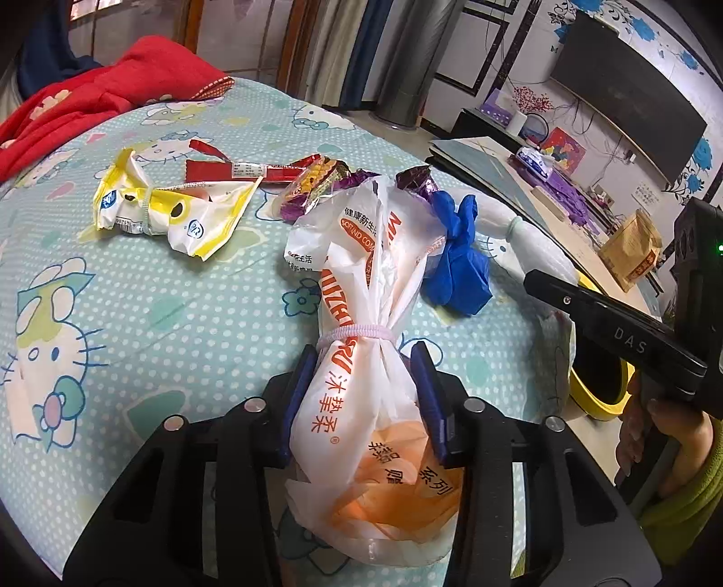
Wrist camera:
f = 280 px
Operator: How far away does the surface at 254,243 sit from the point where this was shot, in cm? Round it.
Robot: I'd estimate 16 cm.
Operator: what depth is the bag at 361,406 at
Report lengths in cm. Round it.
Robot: Looks like 8 cm.
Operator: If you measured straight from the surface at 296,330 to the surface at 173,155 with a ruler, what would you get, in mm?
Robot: It comes to 213 mm.
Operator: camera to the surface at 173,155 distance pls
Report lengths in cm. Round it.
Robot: Estimated at 19 cm.
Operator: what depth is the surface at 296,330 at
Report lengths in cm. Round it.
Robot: Its depth is about 13 cm.
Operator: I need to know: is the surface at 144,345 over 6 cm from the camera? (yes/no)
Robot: yes
